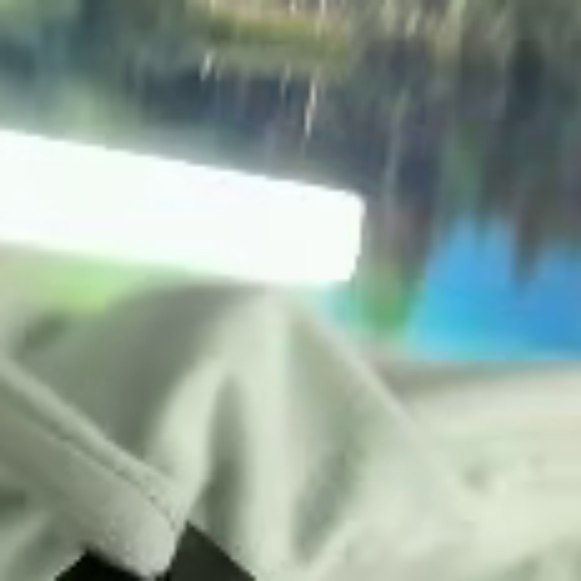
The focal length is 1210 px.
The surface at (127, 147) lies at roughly 29.9 cm from the camera.
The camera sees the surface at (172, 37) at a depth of 30.3 cm.
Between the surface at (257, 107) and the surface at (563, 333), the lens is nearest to the surface at (257, 107).
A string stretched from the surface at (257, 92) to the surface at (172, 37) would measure 2.7 cm.
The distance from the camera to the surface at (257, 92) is 31.6 cm.
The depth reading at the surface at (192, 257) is 30.9 cm.
